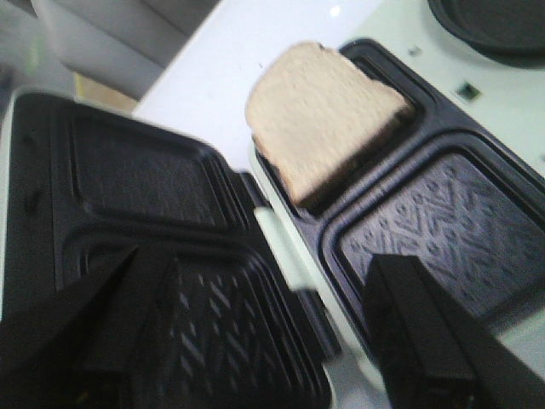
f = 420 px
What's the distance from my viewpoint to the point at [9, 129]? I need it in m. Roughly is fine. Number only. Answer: 0.23
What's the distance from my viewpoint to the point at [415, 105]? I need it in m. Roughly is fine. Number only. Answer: 0.29
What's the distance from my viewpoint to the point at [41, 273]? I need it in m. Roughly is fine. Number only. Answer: 0.18
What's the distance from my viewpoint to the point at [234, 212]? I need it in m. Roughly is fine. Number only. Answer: 0.30
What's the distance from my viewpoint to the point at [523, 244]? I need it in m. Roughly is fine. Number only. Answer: 0.22
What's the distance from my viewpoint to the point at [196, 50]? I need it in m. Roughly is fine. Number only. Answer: 0.64
